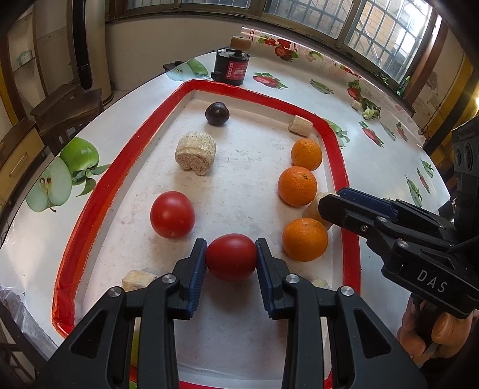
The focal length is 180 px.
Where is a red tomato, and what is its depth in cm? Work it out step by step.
Location: (172, 214)
Endpoints: (172, 191), (172, 238)
Apparent span = 238 - 191 = 47 px
Real span ≈ 3.1 cm
Distance from the camera = focal length · real span / apparent span = 180 · 3.1 / 47 = 11.9 cm
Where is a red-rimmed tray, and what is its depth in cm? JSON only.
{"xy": [89, 223], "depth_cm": 10.0}
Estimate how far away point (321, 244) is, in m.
0.120
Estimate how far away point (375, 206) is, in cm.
11.6
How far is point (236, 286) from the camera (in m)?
0.119
